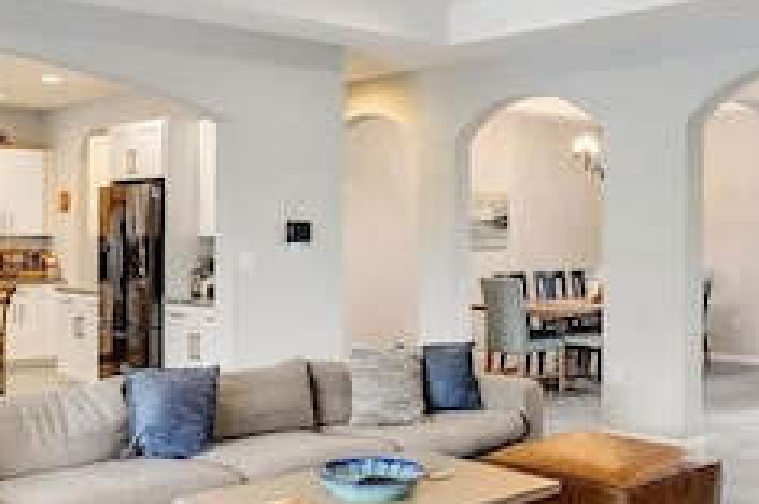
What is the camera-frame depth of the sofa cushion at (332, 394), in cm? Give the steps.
Opposite edges: (327, 359), (333, 427)
Actual size parallel to the image plane: about 34.3 cm
Apparent size = sqrt((333 - 327)^2 + (427 - 359)^2) = 68 px
Focal length: about 1030 px
Depth = focal length * actual size / apparent size = 1030 * 34.3 / 68 = 519.5 cm
